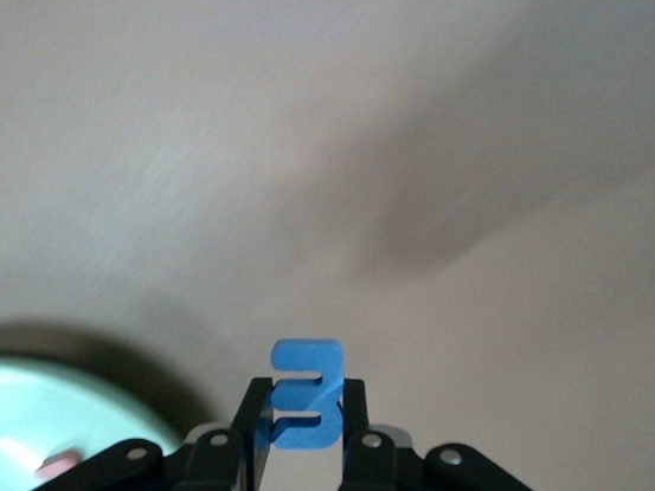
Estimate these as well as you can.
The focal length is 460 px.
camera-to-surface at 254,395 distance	0.145 meters.
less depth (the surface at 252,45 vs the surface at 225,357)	The surface at 252,45.
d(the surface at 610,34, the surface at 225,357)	0.230 meters.
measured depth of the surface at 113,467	0.104 meters.
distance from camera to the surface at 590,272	0.220 meters.
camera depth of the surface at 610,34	0.179 meters.
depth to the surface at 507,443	0.264 meters.
